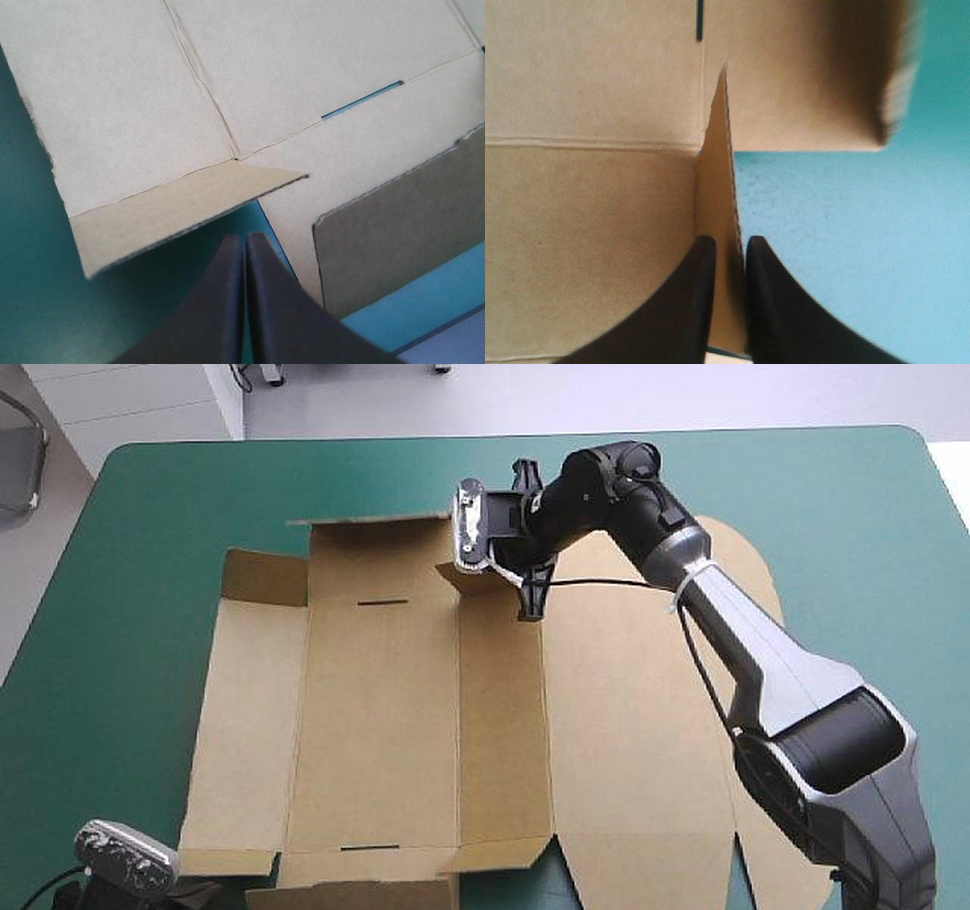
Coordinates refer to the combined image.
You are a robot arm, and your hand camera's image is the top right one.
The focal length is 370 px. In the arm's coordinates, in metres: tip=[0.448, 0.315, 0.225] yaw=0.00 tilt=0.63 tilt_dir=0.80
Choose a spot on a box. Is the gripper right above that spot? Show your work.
Box: pixel (591, 211)
Going straight down, the gripper lands at: (637, 228)
Gap right in the image ≈ -0.027 m
Gap up in the image ≈ 0.010 m
Image right, in the arm's axes = (cos(yaw), sin(yaw)) = (cos(0.00), sin(0.00)) = (1.000, 0.000)
Image up, in the arm's axes = (-sin(yaw), cos(yaw)) = (0.000, 1.000)
Move = gap right × image right + gap up × image up = -0.027 × (1.000, 0.000) + 0.010 × (0.000, 1.000) = (-0.027, 0.010) m
Target = tip + move = (0.448, 0.315) + (-0.027, 0.010) = (0.421, 0.325) m
Length of the move = √((-0.027)² + 0.010²) = 0.029 m
Lined up (within 0.02 m)? 0.029 ≥ 0.02, so no
